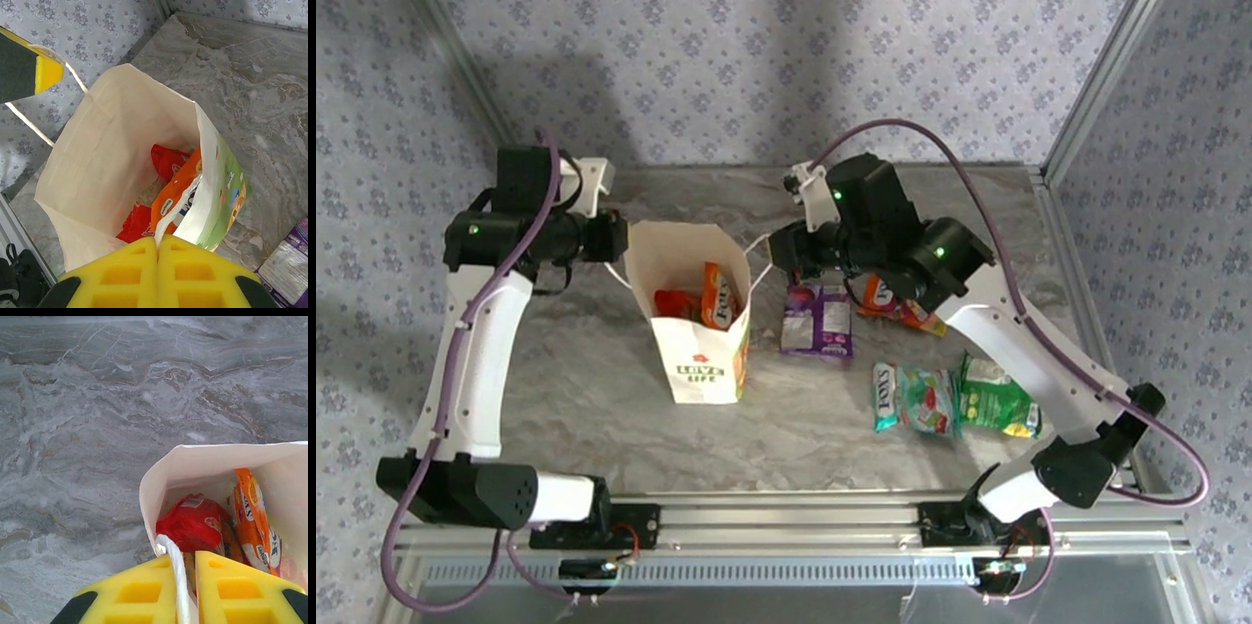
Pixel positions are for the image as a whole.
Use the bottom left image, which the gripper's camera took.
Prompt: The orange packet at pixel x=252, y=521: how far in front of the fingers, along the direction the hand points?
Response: Roughly 15.1 cm

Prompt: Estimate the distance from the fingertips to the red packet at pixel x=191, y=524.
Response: Roughly 19.4 cm

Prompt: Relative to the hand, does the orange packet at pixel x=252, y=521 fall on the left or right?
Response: Right

